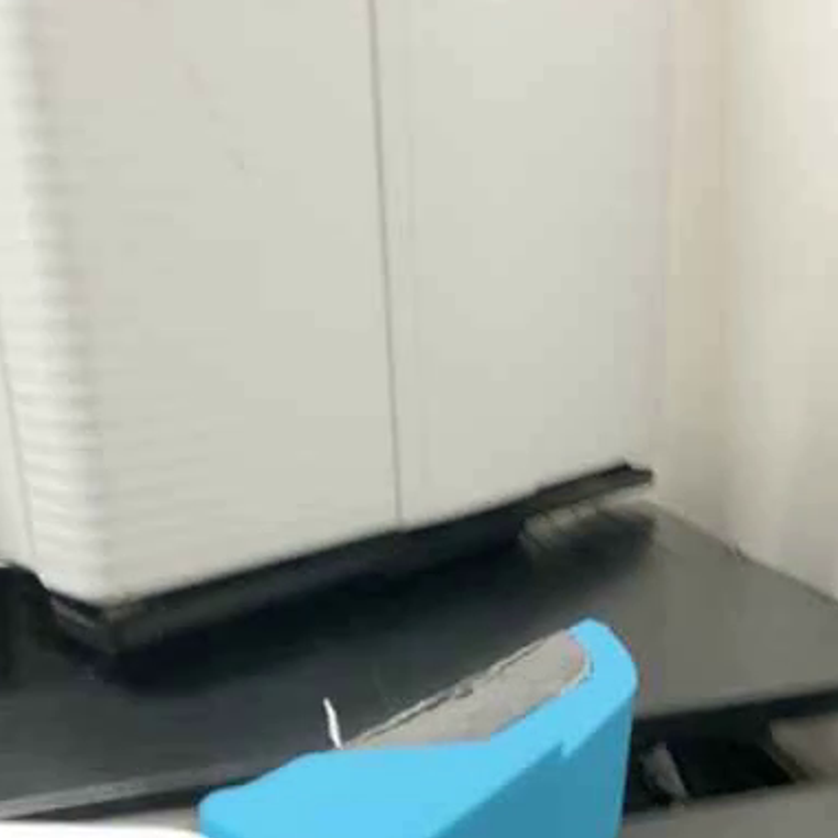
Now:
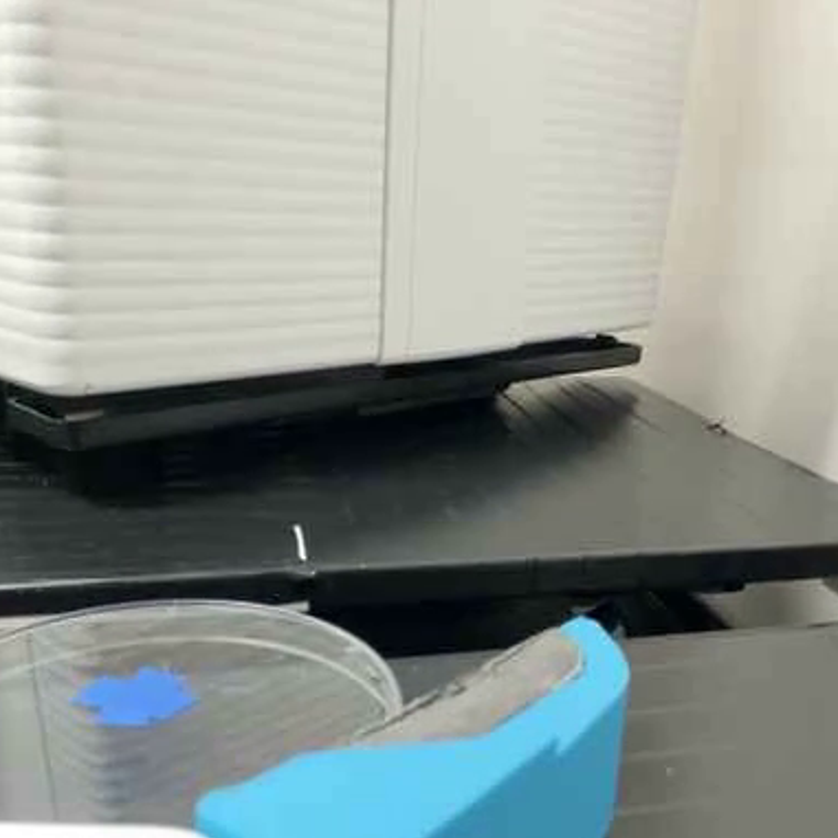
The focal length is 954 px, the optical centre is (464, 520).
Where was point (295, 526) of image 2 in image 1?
[326, 700]
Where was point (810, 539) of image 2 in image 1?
[831, 677]
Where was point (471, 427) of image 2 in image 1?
[494, 570]
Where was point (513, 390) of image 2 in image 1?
[534, 524]
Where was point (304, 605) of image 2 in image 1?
hidden
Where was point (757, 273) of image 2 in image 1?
[758, 394]
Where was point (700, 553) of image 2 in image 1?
[723, 702]
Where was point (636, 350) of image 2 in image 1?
[648, 473]
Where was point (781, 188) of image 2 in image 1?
[771, 314]
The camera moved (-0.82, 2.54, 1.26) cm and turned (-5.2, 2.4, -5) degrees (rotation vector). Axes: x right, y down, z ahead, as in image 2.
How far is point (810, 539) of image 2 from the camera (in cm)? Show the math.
Same point in image 1: (831, 677)
Lens distortion: small
With the camera's turn undone = (831, 677) rotated by (5.2, -2.4, 5) degrees = (771, 616)
Disparity in y = 616 - 539 = 77 px
Pixels from centre = 616 - 520 = 96 px
Depth = (focal length * move down - pixels from centre * move ahead) / disparity = (954 * 2.54 - 96 * 1.26) / 77 = (2423.16 - 120.96) / 77 = 2302.2 / 77 = 29.9 cm
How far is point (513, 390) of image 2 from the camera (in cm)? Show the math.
Same point in image 1: (534, 524)
Lens distortion: small
With the camera's turn undone = (534, 524) rotated by (5.2, -2.4, 5) degrees = (497, 442)
Disparity in y = 442 - 390 = 52 px
Pixels from centre = 442 - 520 = -78 px
Depth = (focal length * move down - pixels from centre * move ahead) / disparity = (954 * 2.54 - (-78) * 1.26) / 52 = (2423.16 - (-98.28)) / 52 = 2521.44 / 52 = 48.5 cm
